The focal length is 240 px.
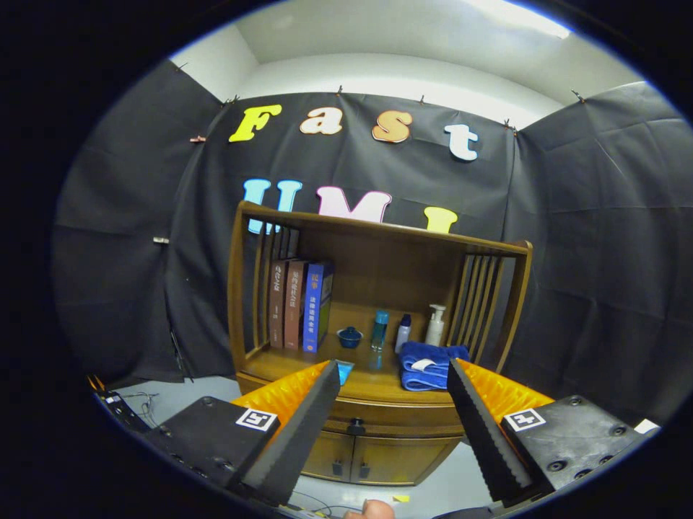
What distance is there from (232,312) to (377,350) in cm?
42.8

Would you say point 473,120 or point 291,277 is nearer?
point 291,277

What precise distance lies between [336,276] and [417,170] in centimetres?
70.8

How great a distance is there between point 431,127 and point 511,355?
1384 mm

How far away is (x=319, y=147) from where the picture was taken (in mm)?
1069

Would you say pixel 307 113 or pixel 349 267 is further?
pixel 307 113

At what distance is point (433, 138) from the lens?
1.012 m

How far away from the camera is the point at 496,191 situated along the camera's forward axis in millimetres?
972

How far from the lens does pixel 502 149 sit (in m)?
0.978

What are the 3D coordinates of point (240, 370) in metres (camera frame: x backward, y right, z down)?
(-0.420, -0.244, 0.261)

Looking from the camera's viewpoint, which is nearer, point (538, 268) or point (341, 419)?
point (341, 419)

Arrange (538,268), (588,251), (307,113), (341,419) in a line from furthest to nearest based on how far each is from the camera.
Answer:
(307,113)
(538,268)
(588,251)
(341,419)

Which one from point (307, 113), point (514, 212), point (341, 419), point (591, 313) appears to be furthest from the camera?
point (307, 113)

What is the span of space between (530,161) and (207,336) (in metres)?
2.147

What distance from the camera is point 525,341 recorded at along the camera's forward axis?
0.748 m

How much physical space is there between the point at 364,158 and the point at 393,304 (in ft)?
2.585

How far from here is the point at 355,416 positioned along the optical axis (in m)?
0.379

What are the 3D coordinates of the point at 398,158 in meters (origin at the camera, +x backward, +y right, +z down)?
(-1.026, 0.224, -0.564)

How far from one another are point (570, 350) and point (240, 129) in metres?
2.023

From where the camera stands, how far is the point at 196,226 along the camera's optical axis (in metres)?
1.109

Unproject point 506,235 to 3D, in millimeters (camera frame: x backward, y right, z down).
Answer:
(-947, 759, -145)

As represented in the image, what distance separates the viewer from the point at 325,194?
1.060 m

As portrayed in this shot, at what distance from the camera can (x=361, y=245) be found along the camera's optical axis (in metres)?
0.728
